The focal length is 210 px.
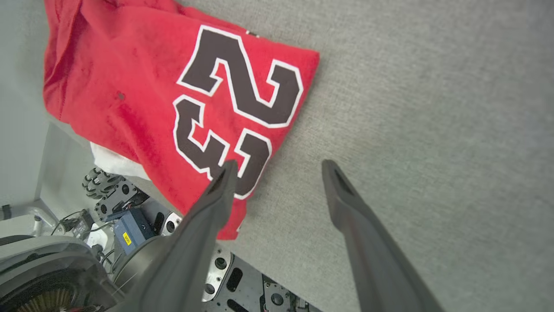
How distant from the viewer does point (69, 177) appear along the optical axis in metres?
0.922

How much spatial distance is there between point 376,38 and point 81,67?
0.234m

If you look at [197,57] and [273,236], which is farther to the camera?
[273,236]

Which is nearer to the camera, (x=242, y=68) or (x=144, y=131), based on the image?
(x=242, y=68)

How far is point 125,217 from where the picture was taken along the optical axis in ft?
1.795

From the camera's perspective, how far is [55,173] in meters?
0.943

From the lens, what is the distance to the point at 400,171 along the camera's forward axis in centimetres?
13.6

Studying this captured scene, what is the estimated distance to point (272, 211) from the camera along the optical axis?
6.84 inches

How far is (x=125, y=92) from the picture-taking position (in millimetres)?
170

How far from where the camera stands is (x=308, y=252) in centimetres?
17.0

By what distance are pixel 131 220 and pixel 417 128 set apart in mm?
641

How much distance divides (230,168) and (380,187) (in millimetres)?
103

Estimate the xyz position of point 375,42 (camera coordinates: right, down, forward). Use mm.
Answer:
(62, -69, 131)

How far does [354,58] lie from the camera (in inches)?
5.34

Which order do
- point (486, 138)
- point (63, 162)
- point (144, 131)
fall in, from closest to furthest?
point (486, 138) < point (144, 131) < point (63, 162)

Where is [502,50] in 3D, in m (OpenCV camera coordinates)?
(0.128, -0.058, 0.112)

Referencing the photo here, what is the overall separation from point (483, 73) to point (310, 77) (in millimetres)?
98

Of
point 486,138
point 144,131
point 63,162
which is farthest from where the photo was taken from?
point 63,162

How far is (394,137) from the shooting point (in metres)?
0.135

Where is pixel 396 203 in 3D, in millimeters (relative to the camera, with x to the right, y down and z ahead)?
(81, 33, 140)

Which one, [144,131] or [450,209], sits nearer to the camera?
[450,209]

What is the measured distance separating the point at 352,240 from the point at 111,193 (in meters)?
0.679

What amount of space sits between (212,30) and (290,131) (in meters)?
0.086
